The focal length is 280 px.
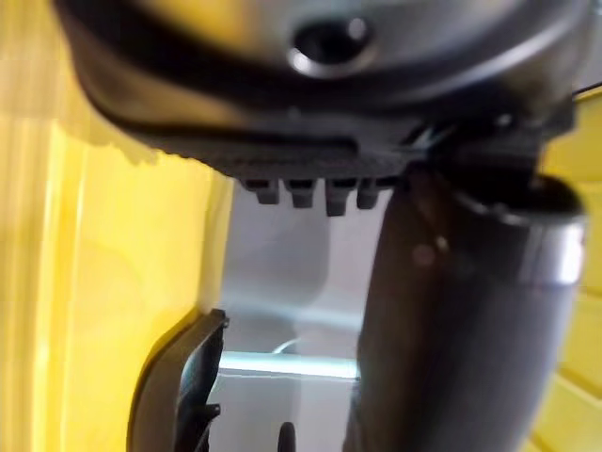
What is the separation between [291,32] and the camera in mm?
40

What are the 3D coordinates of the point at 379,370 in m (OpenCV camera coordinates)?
(0.016, 0.031, 0.067)

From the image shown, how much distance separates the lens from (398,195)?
62 millimetres

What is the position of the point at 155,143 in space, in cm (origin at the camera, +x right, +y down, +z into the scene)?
(-3.1, -1.9, 5.6)

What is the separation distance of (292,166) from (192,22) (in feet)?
0.112

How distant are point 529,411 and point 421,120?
0.183 feet

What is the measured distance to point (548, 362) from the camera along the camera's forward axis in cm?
4.9

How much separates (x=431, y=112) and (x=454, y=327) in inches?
1.42

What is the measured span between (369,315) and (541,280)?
0.037 meters

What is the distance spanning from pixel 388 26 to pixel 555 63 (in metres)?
0.027

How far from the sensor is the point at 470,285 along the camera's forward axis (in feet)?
0.151

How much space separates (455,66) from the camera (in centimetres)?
4.1

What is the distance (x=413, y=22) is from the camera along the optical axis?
0.039 metres

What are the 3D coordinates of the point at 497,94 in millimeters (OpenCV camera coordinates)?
(29, -23, 45)

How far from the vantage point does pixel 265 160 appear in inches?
2.55

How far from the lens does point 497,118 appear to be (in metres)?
0.049

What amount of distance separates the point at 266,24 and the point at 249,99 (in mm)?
10

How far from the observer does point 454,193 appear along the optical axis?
0.155 ft
